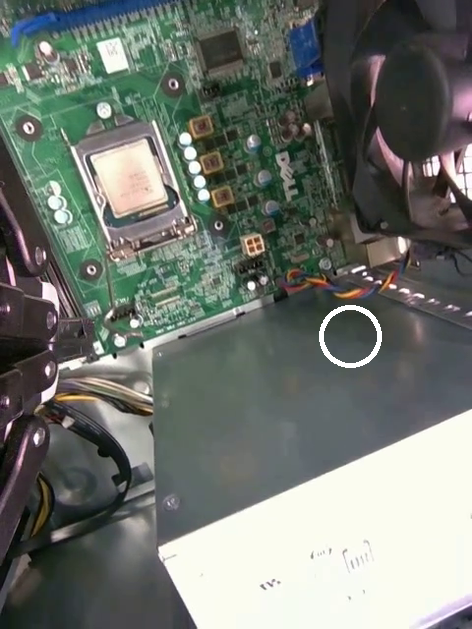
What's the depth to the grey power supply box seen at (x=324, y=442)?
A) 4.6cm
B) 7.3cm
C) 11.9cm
C
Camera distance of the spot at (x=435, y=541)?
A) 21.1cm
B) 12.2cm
B
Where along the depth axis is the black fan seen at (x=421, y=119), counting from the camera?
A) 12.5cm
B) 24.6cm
A
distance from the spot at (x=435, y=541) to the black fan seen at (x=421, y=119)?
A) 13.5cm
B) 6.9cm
A
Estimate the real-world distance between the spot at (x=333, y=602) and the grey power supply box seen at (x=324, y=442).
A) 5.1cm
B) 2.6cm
A
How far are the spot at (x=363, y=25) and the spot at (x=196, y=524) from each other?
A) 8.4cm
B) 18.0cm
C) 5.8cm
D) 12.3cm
B
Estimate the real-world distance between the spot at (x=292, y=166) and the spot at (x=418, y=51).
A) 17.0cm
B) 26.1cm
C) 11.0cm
C
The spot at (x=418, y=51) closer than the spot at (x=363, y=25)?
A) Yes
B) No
A
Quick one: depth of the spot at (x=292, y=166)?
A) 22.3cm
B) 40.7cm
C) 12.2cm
A
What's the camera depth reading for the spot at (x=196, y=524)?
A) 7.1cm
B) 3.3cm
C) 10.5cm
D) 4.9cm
C
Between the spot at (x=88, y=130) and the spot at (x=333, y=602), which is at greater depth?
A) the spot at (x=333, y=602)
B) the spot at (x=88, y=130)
B
